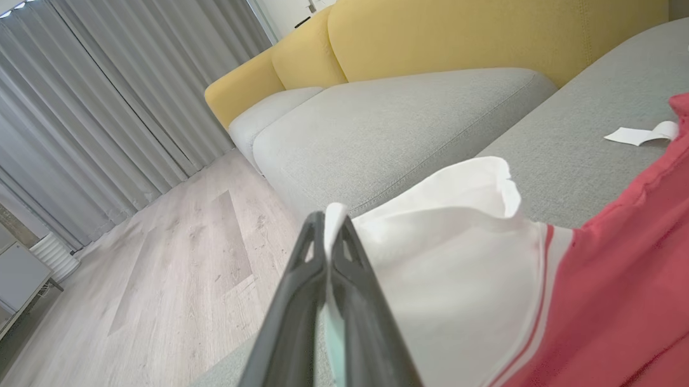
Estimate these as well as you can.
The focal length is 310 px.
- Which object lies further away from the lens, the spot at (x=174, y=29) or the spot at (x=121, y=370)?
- The spot at (x=174, y=29).
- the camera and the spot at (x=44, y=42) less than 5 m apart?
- Yes.
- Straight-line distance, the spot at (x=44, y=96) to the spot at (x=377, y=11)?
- About 3.22 m.
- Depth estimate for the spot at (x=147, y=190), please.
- About 3.11 m.
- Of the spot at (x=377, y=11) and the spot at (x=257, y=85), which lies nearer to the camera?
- The spot at (x=377, y=11).
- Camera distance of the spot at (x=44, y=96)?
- About 2.57 m.
